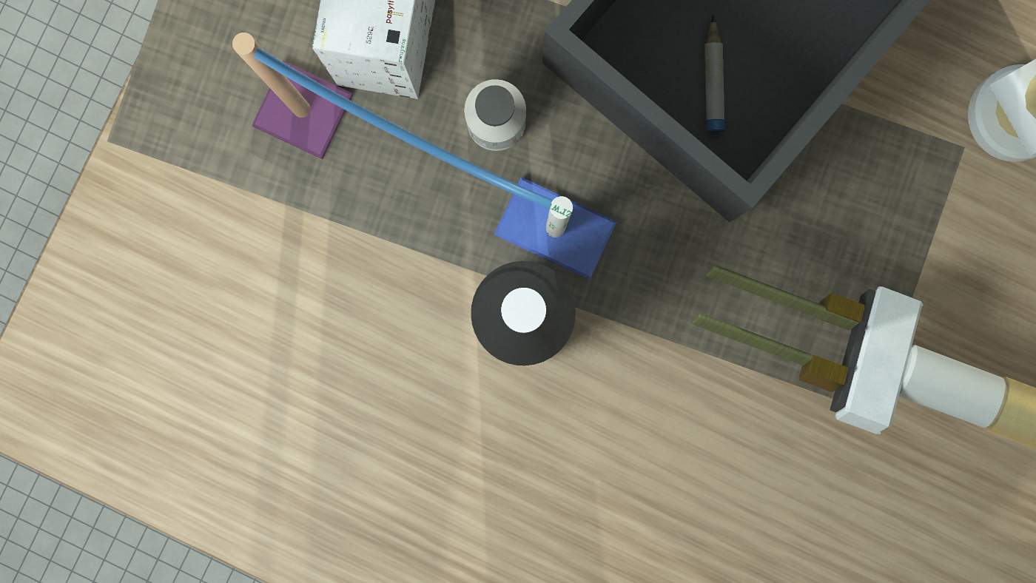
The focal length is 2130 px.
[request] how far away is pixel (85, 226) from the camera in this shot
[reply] 1.73 meters
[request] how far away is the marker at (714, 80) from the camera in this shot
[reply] 1.71 meters
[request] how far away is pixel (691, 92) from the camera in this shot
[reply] 1.73 meters
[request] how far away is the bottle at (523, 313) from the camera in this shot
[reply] 1.42 meters
